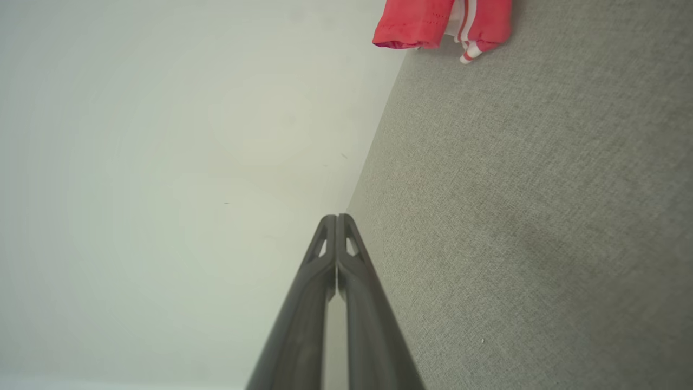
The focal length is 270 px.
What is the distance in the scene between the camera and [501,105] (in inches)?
7.34

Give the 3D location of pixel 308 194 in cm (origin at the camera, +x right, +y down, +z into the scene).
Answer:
(-9.1, 0.1, 65.0)

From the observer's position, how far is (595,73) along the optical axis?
0.130 metres

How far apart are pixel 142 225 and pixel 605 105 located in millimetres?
835

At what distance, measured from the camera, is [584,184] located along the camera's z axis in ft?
0.417

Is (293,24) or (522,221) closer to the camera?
(522,221)

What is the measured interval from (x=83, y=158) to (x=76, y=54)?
21.3 centimetres

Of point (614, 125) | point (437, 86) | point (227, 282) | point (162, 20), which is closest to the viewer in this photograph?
point (614, 125)

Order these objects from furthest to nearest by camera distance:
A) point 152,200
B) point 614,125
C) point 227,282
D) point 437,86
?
point 227,282
point 152,200
point 437,86
point 614,125

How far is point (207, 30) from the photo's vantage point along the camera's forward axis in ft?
1.524

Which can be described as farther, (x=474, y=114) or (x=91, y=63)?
(x=91, y=63)

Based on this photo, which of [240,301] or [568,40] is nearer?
[568,40]

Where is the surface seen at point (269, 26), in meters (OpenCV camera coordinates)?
(-0.136, -0.300, 0.470)

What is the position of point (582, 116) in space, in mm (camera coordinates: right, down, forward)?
(123, -40, 133)

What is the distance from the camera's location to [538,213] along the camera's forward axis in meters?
0.147

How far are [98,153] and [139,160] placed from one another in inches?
3.23

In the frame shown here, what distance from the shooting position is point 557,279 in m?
0.132

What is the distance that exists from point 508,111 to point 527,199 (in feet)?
0.214

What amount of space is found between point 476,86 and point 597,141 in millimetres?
113

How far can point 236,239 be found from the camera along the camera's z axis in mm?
703

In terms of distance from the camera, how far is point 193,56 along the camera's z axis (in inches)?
19.01

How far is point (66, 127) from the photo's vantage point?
51.7 cm

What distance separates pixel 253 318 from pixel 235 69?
0.747 metres
